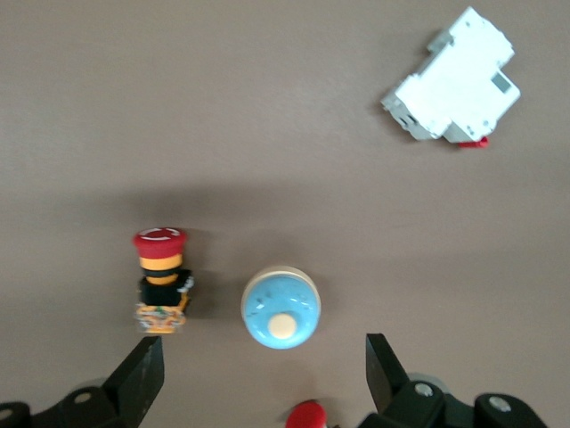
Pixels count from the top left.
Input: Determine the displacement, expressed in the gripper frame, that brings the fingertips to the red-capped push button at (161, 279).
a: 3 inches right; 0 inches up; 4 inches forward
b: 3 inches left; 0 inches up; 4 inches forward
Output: b
